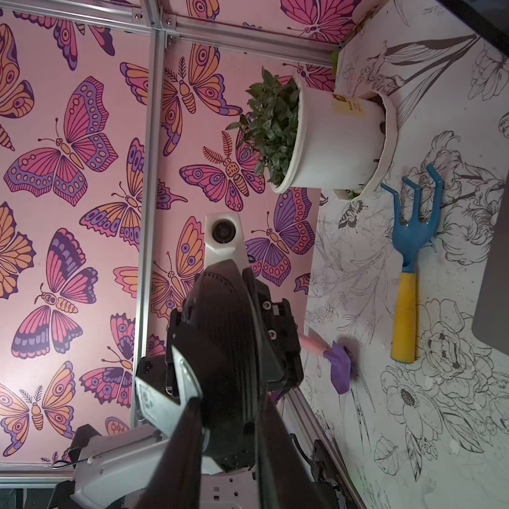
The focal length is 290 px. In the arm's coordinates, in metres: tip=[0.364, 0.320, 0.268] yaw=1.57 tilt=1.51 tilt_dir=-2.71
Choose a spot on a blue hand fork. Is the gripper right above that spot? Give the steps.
Blue hand fork: pixel (411, 236)
Going straight down, the gripper lands: right of the picture
Gap right in the picture ≈ -0.126 m
Gap up in the picture ≈ 0.216 m
Picture right, in the arm's axes = (cos(yaw), sin(yaw)) = (cos(1.57), sin(1.57)) = (0.001, 1.000)
Picture up, in the arm's axes = (-sin(yaw), cos(yaw)) = (-1.000, 0.001)
Move = gap right × picture right + gap up × picture up = -0.126 × (0.001, 1.000) + 0.216 × (-1.000, 0.001) = (-0.216, -0.126) m
New position = tip + move = (0.364, 0.320) + (-0.216, -0.126) = (0.148, 0.194) m
Length of the move = √((-0.216)² + (-0.126)²) = 0.250 m
Lined up (within 0.02 m)? 0.250 ≥ 0.02, so no
